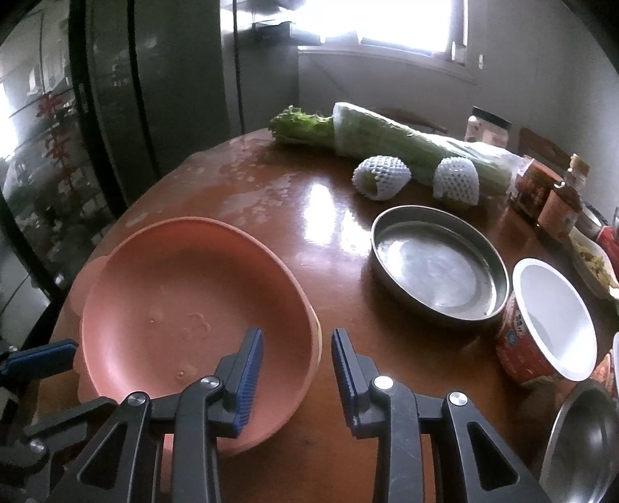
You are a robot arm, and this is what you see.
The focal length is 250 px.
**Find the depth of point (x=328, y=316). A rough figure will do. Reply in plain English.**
I'd estimate 7 inches.

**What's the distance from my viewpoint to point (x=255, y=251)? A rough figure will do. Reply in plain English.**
6 inches from the camera.

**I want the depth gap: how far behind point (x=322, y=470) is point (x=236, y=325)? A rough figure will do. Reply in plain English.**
Point (x=236, y=325) is 2 inches farther back.

